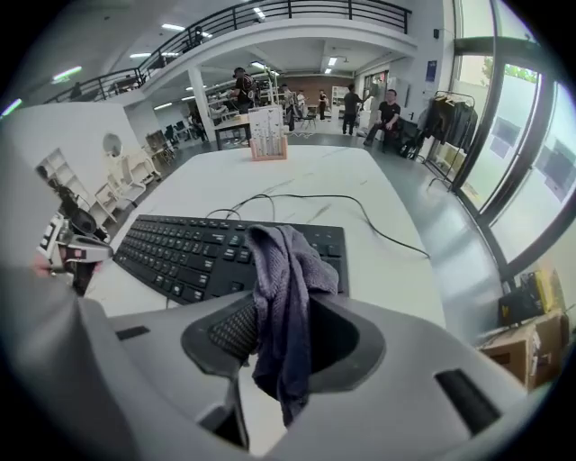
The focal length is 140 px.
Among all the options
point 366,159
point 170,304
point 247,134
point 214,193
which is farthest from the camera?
point 247,134

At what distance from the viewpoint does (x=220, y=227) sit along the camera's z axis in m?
0.18

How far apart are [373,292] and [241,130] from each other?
4471mm

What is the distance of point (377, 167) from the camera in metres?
0.31

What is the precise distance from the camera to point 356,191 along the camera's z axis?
24.7 centimetres

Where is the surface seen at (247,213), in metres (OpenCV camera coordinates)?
(-0.065, -0.021, 0.227)

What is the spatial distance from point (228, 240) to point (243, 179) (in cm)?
19.3

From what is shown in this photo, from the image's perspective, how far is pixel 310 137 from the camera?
2974 mm

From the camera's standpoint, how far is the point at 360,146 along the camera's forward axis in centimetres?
251.3

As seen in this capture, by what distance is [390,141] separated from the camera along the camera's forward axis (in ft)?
7.13

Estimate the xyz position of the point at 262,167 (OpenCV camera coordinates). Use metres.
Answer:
(-0.064, -0.158, 0.343)

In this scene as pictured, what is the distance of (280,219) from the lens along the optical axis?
0.700 feet

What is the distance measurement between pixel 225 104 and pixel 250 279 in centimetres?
503.9

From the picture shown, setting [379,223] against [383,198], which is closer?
[379,223]

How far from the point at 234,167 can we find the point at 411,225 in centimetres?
44.1

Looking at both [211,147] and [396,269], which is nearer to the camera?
[396,269]

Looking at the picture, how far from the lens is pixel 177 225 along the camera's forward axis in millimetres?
194
